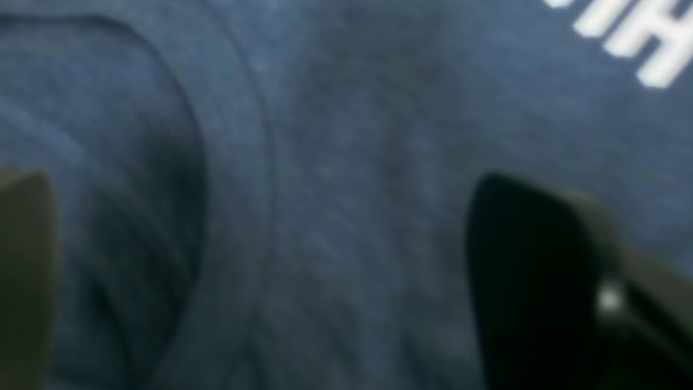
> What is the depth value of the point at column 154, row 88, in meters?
0.223 m
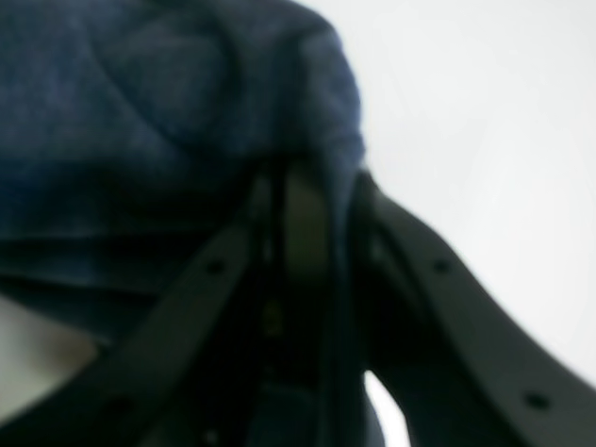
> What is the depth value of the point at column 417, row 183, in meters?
0.239 m
